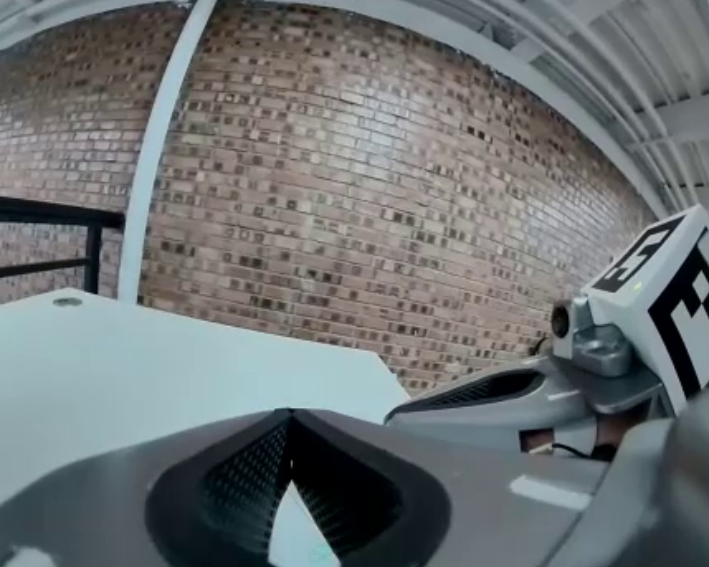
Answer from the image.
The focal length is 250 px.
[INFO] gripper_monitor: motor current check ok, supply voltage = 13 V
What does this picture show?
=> A wide-angle view past grey gripper jaws shows a white surface, a large wall, and a second grey device with a black-and-white marker at the right.
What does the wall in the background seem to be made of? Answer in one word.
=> Brick
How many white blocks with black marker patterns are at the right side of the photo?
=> One
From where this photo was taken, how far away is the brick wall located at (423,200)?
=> 125.9 cm
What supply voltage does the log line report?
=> 13 V
